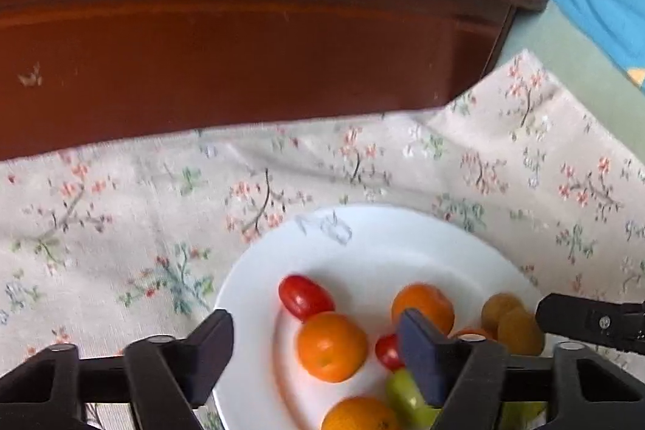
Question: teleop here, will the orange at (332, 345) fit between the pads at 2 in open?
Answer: yes

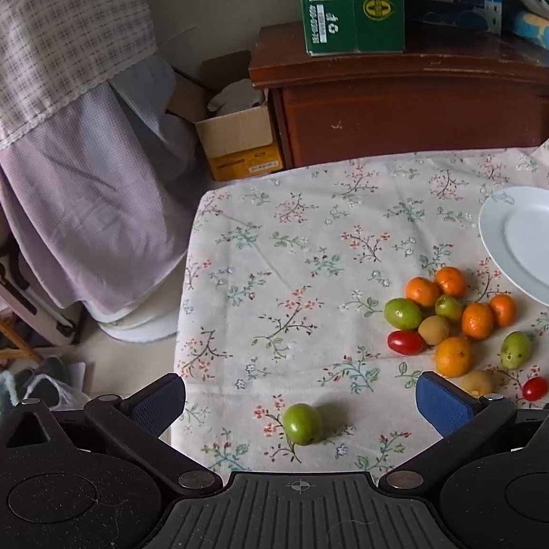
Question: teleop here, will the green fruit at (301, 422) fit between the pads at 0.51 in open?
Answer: no

